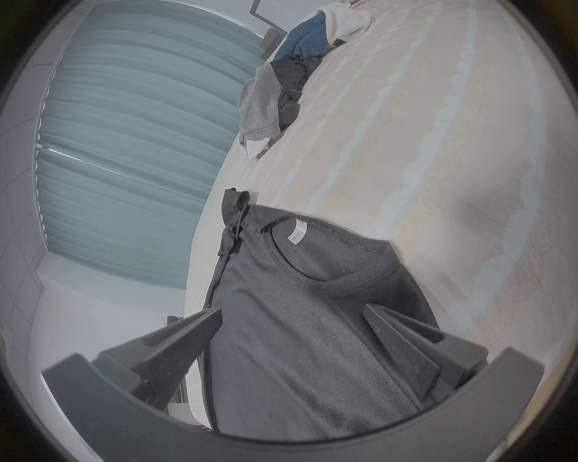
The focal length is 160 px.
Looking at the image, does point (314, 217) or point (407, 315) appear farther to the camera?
point (314, 217)

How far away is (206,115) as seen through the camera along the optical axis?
1072 millimetres

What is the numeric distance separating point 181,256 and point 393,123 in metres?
2.337

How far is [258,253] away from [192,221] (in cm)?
175.8

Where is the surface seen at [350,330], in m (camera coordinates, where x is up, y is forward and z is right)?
(-0.070, 0.094, 0.044)

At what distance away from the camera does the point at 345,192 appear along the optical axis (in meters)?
0.135

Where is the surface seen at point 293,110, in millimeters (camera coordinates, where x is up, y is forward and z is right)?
(241, 265, 10)

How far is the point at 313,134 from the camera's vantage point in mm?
203

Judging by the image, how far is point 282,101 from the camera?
0.269 meters

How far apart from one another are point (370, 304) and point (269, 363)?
0.445 feet

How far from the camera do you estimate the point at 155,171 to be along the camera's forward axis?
115.4 centimetres

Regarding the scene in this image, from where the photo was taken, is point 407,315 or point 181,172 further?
point 181,172

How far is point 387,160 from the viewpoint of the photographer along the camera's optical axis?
0.351 feet

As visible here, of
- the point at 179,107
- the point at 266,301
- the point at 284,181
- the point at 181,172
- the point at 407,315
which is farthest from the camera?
the point at 181,172

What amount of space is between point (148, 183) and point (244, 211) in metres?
1.644

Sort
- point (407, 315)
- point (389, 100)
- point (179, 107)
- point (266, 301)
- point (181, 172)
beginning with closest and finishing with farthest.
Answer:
point (407, 315) < point (389, 100) < point (266, 301) < point (179, 107) < point (181, 172)

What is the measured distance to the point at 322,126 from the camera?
189 mm

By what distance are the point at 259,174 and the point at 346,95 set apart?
0.218 meters

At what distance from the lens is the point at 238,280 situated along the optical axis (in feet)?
0.842

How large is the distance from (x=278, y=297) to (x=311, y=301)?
48 mm

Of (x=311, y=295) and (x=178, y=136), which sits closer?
(x=311, y=295)

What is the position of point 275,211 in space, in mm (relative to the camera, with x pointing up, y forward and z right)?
(26, 204, -17)

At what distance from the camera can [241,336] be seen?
20.2cm
